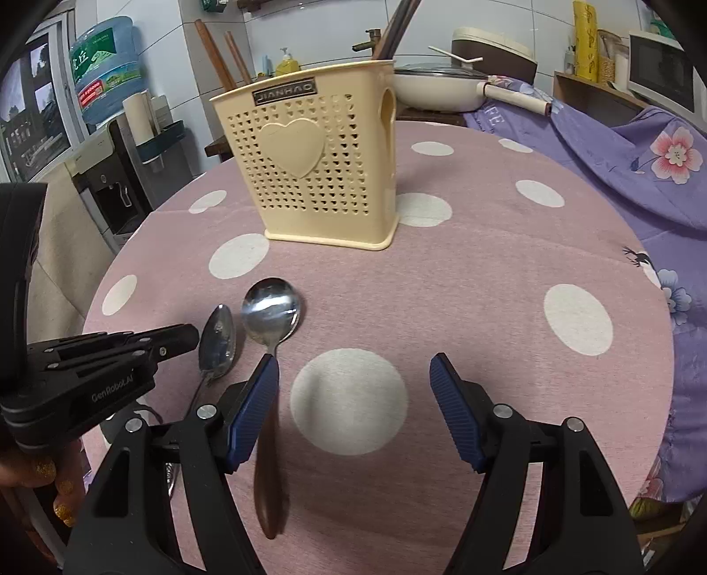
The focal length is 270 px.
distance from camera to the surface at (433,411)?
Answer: 138 mm, roughly.
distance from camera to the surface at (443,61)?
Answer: 752 mm, roughly.
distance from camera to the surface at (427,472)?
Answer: 115 mm, roughly.
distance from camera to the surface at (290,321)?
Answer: 184 mm, roughly.
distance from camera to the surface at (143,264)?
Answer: 288 mm, roughly.
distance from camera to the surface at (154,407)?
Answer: 152 mm, roughly.
